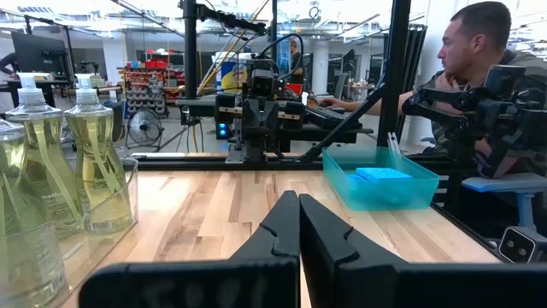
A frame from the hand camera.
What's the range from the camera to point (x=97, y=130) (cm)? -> roughly 35.8 centimeters
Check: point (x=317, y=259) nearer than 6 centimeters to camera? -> no
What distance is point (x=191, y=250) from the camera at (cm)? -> roughly 35.3 centimeters
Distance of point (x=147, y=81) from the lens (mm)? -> roughly 3338 millimeters
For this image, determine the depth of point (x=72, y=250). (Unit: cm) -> roughly 31.8 centimeters
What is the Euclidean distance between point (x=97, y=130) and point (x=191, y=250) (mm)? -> roughly 198 millimeters
